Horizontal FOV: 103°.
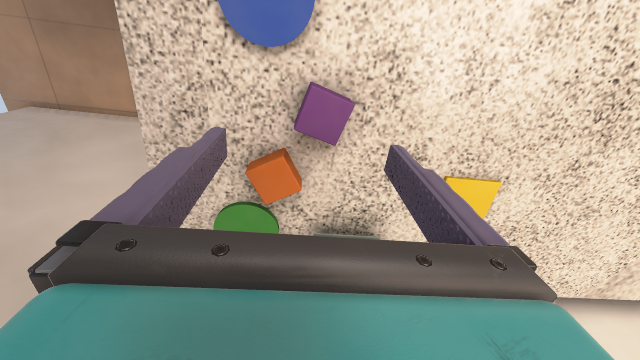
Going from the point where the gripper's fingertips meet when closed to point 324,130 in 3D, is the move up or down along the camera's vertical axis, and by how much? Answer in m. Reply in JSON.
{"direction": "up", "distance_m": 0.029}

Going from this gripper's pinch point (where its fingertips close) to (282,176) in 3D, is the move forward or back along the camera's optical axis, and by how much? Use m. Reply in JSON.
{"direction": "forward", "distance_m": 0.093}

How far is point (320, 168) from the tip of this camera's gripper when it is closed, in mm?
124

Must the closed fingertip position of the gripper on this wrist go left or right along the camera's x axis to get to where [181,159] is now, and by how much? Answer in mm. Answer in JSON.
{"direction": "left", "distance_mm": 65}

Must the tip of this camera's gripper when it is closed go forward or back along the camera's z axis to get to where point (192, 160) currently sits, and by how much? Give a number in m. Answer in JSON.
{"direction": "back", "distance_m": 0.067}

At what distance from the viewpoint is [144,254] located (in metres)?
0.066

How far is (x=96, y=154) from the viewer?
819mm

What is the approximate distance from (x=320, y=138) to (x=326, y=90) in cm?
5.0

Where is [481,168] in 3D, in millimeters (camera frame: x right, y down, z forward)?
(216, -15, 343)

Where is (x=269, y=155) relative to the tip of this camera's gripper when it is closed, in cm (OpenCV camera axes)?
(-5.2, -0.6, 10.3)

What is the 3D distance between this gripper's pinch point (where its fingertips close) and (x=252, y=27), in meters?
0.141

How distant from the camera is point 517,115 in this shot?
311 millimetres

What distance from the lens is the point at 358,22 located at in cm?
25.7

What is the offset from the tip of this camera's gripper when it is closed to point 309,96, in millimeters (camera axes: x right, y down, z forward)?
(-2, -60, 52)

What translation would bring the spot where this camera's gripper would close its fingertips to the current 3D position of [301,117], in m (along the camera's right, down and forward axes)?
(-0.011, -0.042, 0.062)

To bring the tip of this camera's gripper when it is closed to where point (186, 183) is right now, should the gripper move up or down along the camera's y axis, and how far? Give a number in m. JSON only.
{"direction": "down", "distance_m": 0.026}

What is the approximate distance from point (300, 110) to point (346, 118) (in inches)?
1.94

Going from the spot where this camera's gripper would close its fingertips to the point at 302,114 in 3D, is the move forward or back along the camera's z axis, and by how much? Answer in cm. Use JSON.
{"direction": "forward", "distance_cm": 6.0}

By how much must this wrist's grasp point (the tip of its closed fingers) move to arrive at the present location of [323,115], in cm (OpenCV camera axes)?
(1.2, -4.4, 6.2)
